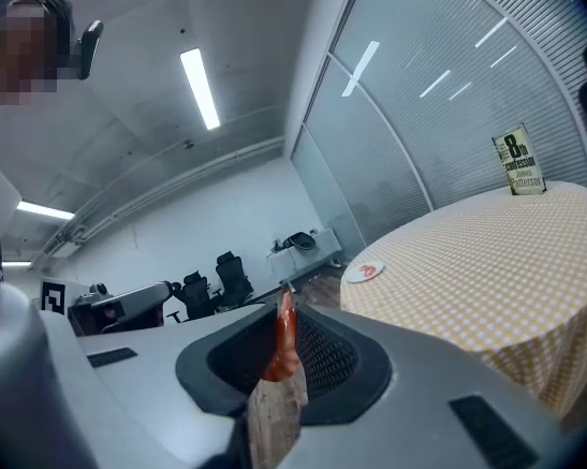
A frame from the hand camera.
Compare the depth of the spot at <378, 206> and the spot at <412, 173>. Which is farther?
the spot at <378, 206>

Quick one: depth of the spot at <327, 262>, in metres?
3.25 m

Does the spot at <297, 191> appear deeper in the image than the spot at <308, 170>? Answer yes or no.
yes

distance camera the spot at <150, 179>
Answer in metres.
2.76 m

6 m — is the spot at <299, 169> closer than that to the camera? Answer yes or no.
yes

Checking: how far is the spot at <327, 262> from the spot at <150, 179>, in metres?
4.28 m

